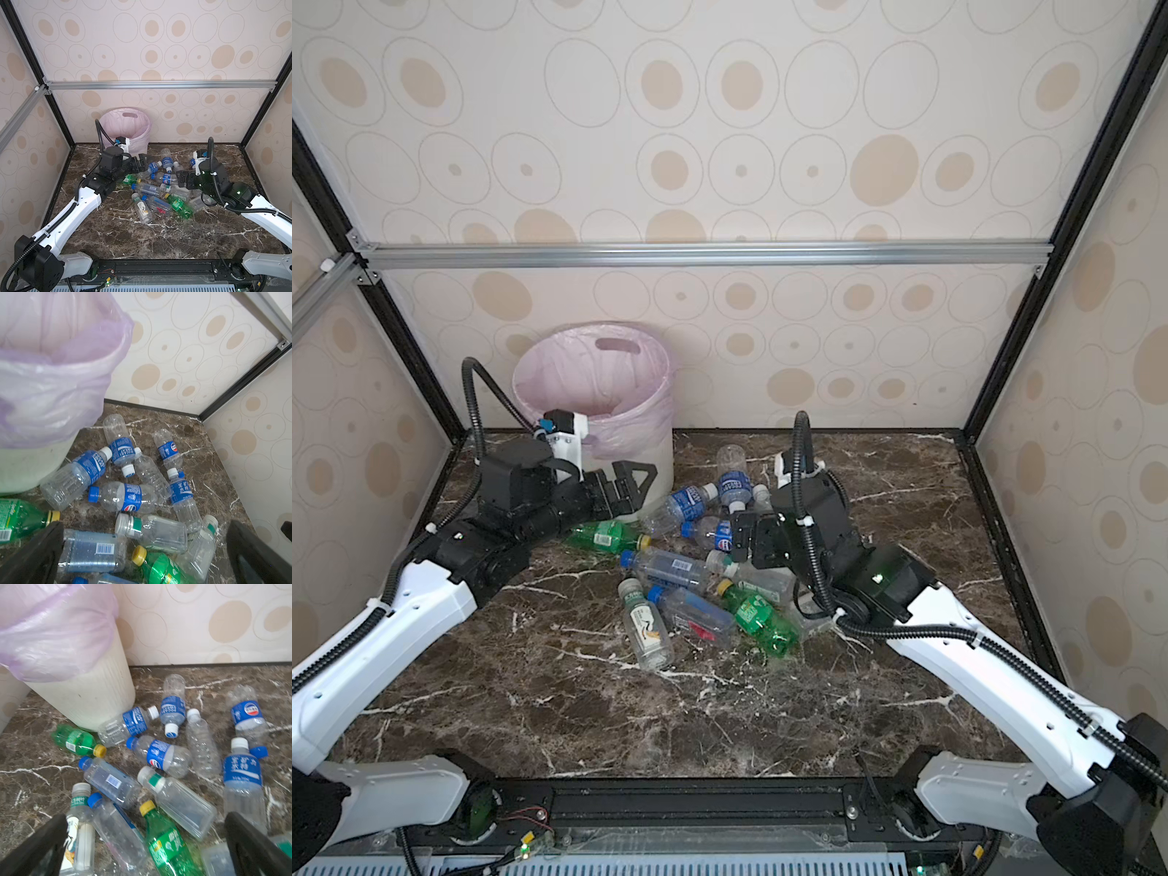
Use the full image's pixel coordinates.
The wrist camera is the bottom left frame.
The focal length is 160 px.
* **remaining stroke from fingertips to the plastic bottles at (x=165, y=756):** 21.8 cm
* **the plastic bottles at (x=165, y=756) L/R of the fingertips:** Right
